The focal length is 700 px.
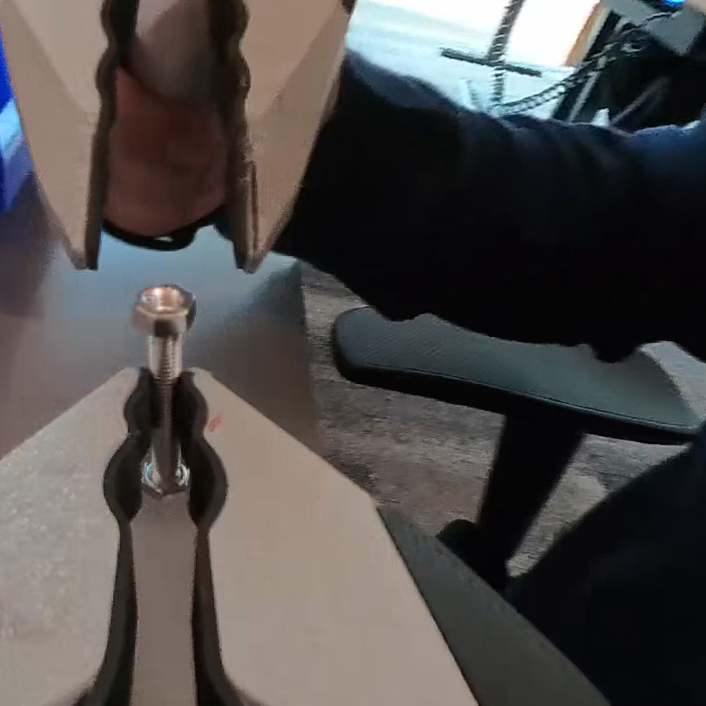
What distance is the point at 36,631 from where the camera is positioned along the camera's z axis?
67 mm

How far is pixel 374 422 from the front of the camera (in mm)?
1558

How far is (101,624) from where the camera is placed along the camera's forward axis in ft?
0.23

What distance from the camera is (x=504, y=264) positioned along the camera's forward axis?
37.1 cm

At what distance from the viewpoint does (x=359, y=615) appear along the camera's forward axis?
79 millimetres

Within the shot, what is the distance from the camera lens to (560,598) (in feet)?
1.05
